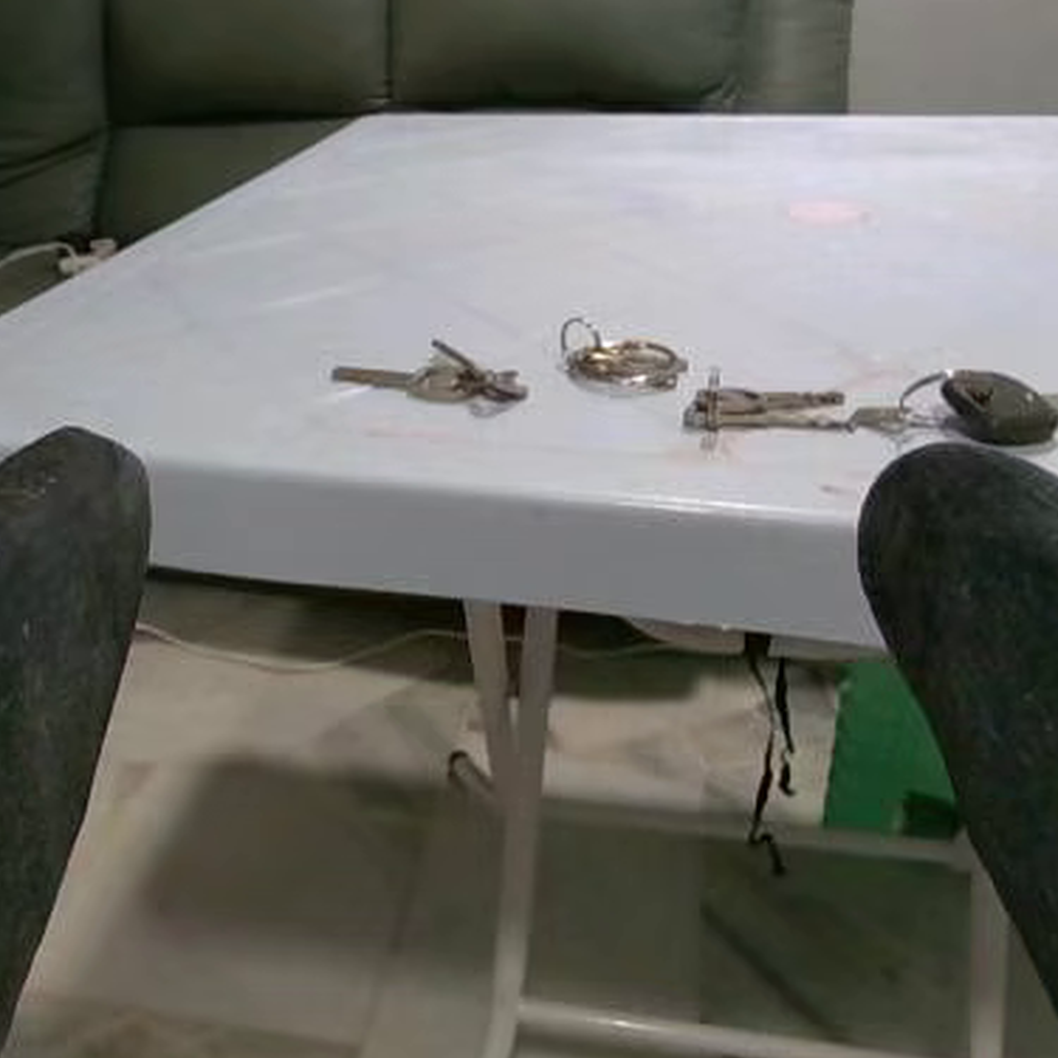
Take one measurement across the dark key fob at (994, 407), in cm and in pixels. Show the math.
Actual span: about 3.4 cm
Opposite edges: (952, 407), (1053, 407)
Span in the image = 1053 - 952 = 101 px
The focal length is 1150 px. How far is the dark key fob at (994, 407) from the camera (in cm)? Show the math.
Depth = focal length * actual span / span in the image = 1150 * 3.4 / 101 = 38.7 cm
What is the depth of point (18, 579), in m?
0.075
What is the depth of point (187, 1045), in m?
1.024
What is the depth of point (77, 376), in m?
0.463
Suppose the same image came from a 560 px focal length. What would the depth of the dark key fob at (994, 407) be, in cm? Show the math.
Depth = focal length * actual span / span in the image = 560 * 3.4 / 101 = 18.9 cm
